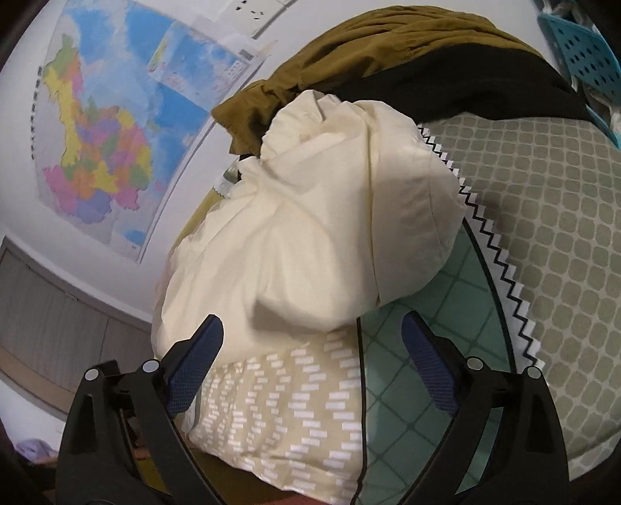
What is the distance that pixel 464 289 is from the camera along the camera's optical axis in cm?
11.0

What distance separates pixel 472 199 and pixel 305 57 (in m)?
0.309

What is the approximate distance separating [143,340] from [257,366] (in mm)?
1592

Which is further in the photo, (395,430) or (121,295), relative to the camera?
(121,295)

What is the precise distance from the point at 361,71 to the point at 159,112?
45.8cm

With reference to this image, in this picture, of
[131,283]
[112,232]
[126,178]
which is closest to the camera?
[126,178]

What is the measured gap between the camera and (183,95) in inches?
14.32

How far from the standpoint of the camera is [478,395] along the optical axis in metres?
0.048

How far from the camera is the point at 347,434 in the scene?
10.3 centimetres

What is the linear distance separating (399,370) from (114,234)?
38.31 inches

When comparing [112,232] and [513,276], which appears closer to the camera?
[513,276]

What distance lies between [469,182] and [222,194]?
54.3 cm

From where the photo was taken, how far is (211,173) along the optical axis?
540 mm

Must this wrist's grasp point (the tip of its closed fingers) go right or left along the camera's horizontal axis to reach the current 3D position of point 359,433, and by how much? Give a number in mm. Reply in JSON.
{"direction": "right", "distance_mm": 24}

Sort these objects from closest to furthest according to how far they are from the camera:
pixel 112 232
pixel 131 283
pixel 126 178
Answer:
pixel 126 178, pixel 112 232, pixel 131 283

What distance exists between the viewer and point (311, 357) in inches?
5.78

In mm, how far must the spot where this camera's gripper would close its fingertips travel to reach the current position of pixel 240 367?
123

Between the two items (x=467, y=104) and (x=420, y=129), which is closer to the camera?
(x=467, y=104)

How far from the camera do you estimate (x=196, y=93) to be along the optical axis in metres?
0.368

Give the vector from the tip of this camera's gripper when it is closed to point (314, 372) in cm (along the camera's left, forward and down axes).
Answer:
(-0.1, 0.9, 3.9)

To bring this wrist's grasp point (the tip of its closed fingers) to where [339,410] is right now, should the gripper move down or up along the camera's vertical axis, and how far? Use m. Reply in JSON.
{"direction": "down", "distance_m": 0.053}

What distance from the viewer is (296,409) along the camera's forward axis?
13.3 cm

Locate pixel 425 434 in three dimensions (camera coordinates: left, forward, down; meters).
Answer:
(-0.054, 0.079, 0.086)

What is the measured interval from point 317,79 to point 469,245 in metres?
0.211

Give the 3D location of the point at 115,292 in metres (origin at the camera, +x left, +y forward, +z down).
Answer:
(1.139, 1.021, 0.228)

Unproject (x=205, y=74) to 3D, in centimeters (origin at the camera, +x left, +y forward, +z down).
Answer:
(21.0, 33.9, -35.3)

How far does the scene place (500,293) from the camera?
0.307 feet
